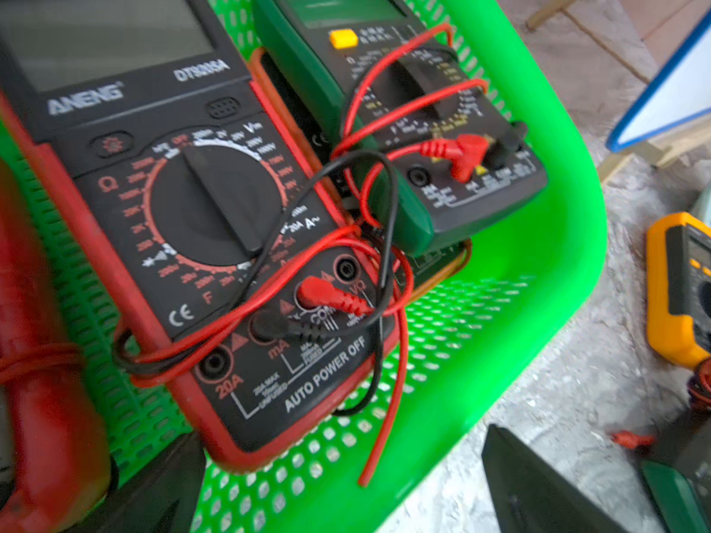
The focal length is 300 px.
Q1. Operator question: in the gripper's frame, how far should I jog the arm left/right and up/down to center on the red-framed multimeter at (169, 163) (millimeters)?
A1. left by 58mm, up by 74mm

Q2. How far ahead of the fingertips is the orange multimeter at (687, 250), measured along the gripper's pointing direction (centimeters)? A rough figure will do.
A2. 20cm

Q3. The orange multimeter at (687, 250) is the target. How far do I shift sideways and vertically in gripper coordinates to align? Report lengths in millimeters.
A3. right by 329mm, down by 23mm

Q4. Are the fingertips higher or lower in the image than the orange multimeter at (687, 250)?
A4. lower

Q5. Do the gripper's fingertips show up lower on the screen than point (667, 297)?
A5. yes

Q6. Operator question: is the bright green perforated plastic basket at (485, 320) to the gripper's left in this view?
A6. no

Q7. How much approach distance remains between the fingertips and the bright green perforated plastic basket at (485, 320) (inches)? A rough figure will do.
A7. 2in

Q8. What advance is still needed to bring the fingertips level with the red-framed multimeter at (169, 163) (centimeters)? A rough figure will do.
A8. 4cm

